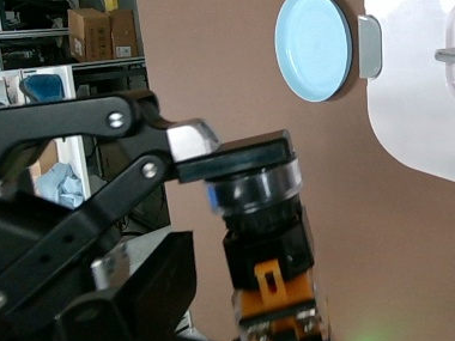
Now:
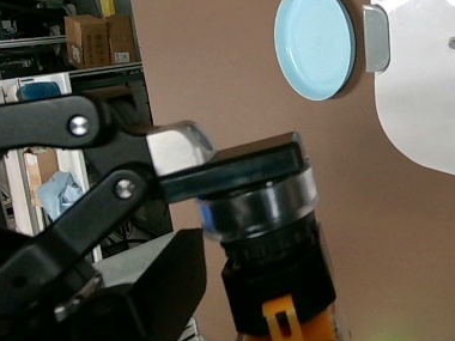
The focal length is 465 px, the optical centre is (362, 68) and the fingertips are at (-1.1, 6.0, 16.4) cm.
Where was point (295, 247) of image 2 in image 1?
[281, 222]
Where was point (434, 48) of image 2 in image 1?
[422, 58]
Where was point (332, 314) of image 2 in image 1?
[310, 276]
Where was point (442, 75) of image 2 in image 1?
[429, 84]
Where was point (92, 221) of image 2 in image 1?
[123, 196]
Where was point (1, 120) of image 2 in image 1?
[56, 113]
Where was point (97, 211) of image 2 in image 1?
[127, 187]
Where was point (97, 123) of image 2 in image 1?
[130, 118]
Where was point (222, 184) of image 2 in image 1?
[225, 169]
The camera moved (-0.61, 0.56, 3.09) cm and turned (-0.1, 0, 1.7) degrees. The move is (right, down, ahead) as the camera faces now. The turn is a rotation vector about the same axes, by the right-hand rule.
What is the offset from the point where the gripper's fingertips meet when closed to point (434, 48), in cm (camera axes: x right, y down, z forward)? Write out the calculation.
Match in image 1: (422, 58)
Lens distortion: small
With the camera's turn undone = (422, 58) rotated by (0.1, 0, -1.7) degrees = (422, 55)
Parallax in x = 422 - 434 = -12 px
Pixels from centre = 422 - 362 = 60 px
Depth = (focal length · move right - pixels from centre · move ahead) / parallax = (465 · (-0.61) - 60 · 3.09) / (-12) = (-283.65 - 185.4) / (-12) = -469.05 / (-12) = 39.1 cm
Right of the camera = (x - centre x) · depth / focal length = (434 - 362) · 39.1 / 465 = 6.1 cm
Down from the camera = (y - centre y) · depth / focal length = (48 - 68) · 39.1 / 465 = -1.7 cm
From the fingertips = (right, down, depth) - fingertips = (6.1, -1.7, 39.1) - (-1.1, 6.0, 16.4) = (7.2, -7.7, 22.7) cm
Between the fingers? no
